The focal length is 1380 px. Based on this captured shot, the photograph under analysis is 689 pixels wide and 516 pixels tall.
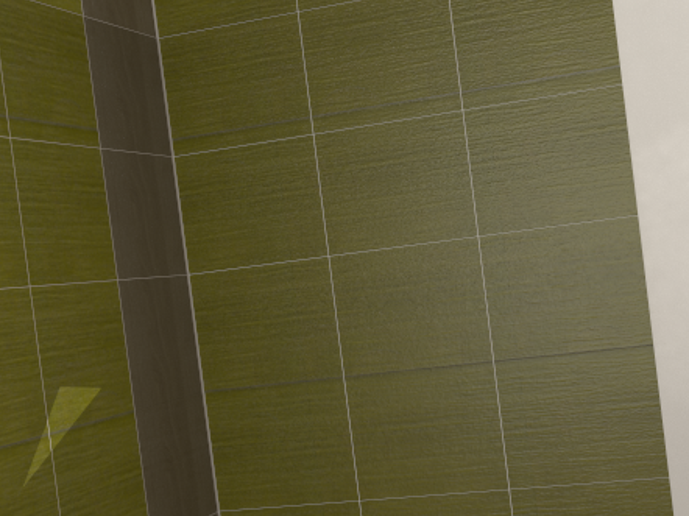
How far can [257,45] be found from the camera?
4.75 m

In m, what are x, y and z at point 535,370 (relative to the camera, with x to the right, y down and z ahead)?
(0.62, 0.37, 4.48)

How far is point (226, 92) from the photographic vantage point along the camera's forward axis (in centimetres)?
479

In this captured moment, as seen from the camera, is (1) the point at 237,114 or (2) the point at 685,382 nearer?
(2) the point at 685,382

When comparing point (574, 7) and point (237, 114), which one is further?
point (237, 114)

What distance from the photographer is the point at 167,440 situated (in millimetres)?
4529

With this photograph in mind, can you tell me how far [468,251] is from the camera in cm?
454

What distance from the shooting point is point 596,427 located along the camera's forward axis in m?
4.42

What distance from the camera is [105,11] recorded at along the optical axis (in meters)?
4.51

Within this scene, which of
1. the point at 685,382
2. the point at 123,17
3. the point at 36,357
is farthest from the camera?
the point at 123,17

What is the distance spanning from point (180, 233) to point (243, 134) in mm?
408

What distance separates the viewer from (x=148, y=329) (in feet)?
14.8

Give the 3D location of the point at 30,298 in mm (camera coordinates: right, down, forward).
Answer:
(-869, 113, 3842)

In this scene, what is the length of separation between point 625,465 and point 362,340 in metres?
0.96

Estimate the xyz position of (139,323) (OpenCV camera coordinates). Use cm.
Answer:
(-66, 21, 445)

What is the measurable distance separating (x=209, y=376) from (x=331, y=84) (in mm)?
1095

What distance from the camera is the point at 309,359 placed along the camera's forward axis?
4.72m

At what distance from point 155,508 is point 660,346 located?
168 cm

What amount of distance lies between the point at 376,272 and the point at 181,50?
1.04 meters

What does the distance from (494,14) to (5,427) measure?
2040 millimetres

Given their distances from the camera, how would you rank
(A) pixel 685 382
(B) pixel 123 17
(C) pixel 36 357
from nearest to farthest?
(C) pixel 36 357, (A) pixel 685 382, (B) pixel 123 17

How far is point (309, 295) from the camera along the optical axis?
4.72 m
